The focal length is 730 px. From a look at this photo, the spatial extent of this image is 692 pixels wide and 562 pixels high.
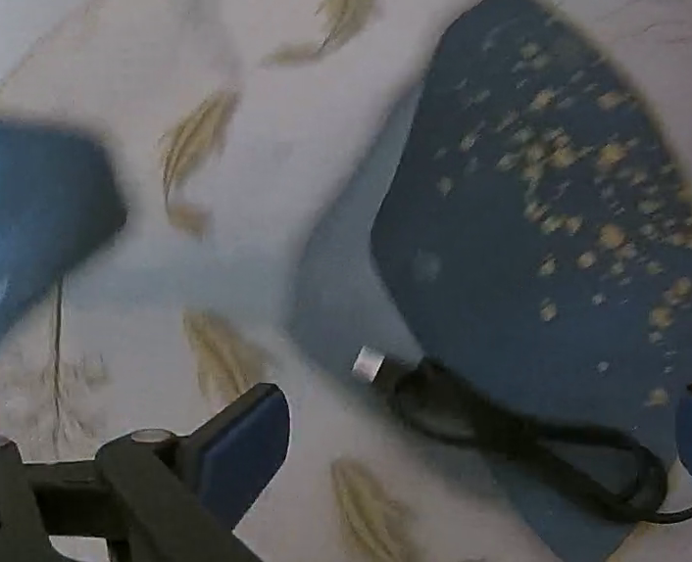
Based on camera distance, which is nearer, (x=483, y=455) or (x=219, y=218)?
(x=483, y=455)

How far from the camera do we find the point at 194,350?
0.651 ft

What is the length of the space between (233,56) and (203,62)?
10 mm

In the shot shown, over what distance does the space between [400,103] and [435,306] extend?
0.217 feet

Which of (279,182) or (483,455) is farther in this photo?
(279,182)

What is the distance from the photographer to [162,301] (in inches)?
8.00

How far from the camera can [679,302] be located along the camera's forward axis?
199 millimetres

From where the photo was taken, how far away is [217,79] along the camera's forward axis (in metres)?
0.23

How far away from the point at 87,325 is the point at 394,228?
0.304ft

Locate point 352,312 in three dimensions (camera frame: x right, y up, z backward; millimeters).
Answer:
(2, -9, -201)

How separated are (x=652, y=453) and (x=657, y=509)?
1.6 cm

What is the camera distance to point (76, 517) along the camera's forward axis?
0.09 meters

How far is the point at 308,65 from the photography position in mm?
227

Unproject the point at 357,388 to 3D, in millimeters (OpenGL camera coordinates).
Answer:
(3, -28, -194)

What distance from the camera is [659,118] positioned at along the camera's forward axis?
21.9 centimetres

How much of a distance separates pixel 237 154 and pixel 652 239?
0.13 meters

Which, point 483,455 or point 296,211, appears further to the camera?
point 296,211

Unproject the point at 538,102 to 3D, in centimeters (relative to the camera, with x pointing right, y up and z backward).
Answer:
(6.0, 5.6, -22.1)

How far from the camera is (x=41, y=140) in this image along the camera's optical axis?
0.726 feet

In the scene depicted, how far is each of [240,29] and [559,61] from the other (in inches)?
4.20

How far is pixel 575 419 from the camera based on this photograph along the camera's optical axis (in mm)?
189
